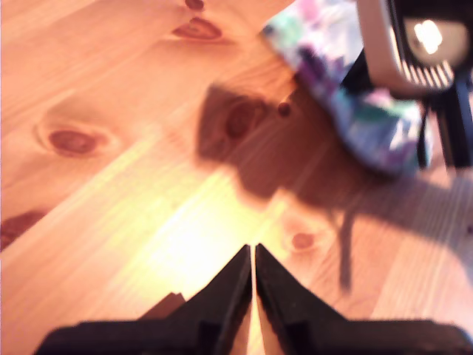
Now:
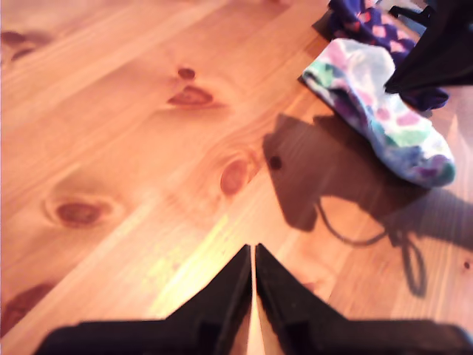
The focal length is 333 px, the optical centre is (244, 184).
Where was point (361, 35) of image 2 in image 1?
out of view
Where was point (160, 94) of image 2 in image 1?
[164, 23]
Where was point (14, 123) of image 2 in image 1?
[5, 39]
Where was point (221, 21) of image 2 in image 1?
out of view
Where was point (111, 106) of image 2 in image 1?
[111, 30]
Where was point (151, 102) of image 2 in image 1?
[154, 31]
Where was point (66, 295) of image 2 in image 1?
[58, 224]
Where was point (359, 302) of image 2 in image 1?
[359, 256]
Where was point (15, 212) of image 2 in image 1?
[4, 134]
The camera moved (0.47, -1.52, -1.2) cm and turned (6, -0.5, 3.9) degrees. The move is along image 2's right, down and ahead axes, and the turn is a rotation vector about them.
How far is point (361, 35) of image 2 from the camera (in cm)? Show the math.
Match in image 1: out of view, so can't triangulate
Depth ≈ 38.1 cm
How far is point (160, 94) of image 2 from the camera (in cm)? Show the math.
Match in image 1: (164, 23)
Lens distortion: small
Corrected for the turn = (164, 23) rotated by (-6, 0.5, -3.9) degrees = (161, 70)
Disparity in y = 70 - 94 = -24 px
Pixels from centre = 70 - 184 = -114 px
Depth = (focal length × move down - pixels from centre × move ahead) / disparity = (333 × (-1.52) - (-114) × (-1.2)) / (-24) = (-506.16 - 136.8) / (-24) = -642.96 / (-24) = 26.8 cm
